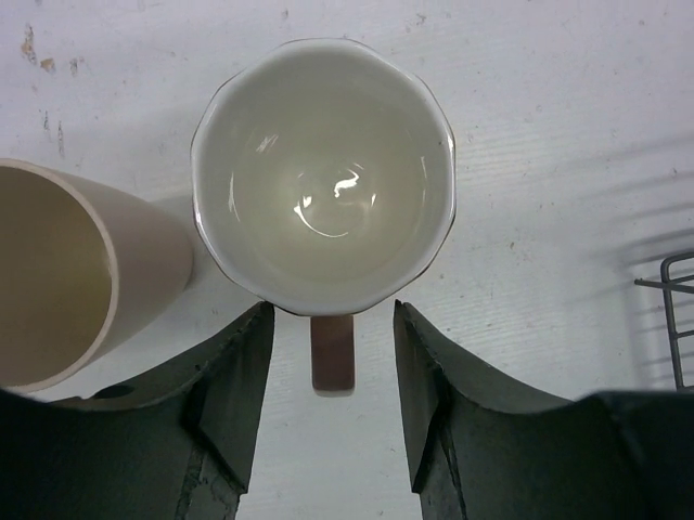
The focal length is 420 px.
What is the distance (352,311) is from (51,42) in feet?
0.78

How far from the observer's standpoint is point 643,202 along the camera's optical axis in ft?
0.78

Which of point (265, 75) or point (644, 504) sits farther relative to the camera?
point (265, 75)

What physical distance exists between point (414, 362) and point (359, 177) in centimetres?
13.9

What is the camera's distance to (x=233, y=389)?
3.98 inches

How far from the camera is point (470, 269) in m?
0.24

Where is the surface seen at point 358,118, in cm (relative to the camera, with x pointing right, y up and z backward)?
(0.2, 5.1, -14.8)

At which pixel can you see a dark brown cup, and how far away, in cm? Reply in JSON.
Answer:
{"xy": [326, 174], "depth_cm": 23.0}

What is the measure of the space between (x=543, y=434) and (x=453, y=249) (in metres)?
0.20

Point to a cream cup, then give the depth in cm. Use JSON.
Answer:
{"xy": [65, 282], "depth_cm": 21.1}

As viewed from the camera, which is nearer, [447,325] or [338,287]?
[338,287]

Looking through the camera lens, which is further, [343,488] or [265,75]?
[343,488]

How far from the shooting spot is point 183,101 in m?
0.23

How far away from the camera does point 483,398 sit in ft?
0.23

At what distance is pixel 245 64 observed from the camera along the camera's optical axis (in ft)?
0.76

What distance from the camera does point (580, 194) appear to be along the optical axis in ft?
0.78

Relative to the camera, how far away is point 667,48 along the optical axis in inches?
9.14

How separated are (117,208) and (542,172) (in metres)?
0.21

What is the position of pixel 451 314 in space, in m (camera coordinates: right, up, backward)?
(0.056, -0.030, -0.243)
